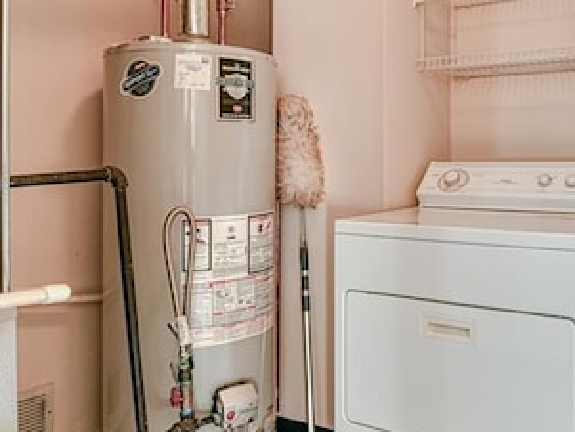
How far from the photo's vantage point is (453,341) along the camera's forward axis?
5.39 feet

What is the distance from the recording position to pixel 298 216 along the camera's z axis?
7.87 feet

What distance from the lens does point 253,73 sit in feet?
6.74

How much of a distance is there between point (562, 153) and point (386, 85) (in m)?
0.74

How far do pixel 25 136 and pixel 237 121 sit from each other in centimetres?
75

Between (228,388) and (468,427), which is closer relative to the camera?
(468,427)

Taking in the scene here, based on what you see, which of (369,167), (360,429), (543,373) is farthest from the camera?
(369,167)

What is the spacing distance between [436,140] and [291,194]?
65cm

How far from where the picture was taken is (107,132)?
2.06 meters

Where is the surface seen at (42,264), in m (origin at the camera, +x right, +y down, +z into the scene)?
(-0.82, 0.16, 2.31)

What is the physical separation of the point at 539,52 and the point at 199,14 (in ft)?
4.19

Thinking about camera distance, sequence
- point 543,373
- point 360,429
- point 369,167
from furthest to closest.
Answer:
point 369,167, point 360,429, point 543,373

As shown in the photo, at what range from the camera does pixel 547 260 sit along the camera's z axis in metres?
1.46

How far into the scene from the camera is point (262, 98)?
2.09 m

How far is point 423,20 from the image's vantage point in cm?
234

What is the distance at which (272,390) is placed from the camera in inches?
87.0

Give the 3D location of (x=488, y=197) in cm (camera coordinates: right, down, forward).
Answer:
(70, -6, 206)

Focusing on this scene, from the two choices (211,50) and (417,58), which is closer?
(211,50)

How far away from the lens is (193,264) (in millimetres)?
1977

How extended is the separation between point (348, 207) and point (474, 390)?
0.89 metres

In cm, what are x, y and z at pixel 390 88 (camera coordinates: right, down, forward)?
(38, -47, 220)

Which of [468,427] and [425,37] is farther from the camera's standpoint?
[425,37]

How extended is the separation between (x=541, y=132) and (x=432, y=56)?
1.77 ft
